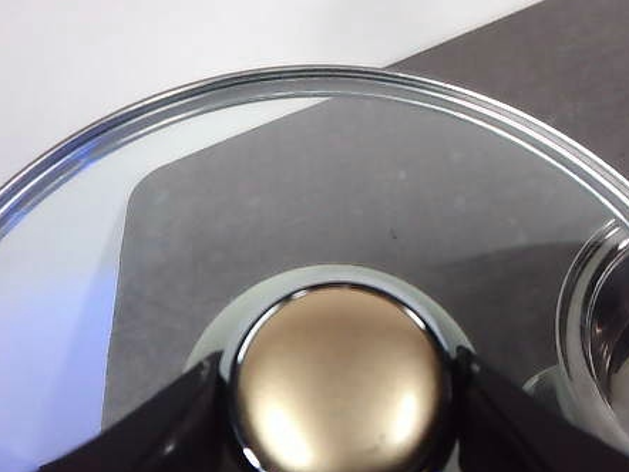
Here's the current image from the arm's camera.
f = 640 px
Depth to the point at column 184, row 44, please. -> 77.5 cm
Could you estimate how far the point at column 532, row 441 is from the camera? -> 9.0 cm
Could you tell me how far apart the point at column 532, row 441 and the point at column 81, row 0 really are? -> 74.3 cm
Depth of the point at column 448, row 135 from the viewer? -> 73.3 cm
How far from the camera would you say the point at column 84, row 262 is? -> 92.8 cm
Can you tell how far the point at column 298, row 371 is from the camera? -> 11.3 cm
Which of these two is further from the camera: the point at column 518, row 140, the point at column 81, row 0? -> the point at column 81, row 0
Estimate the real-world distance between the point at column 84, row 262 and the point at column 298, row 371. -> 87.6 cm
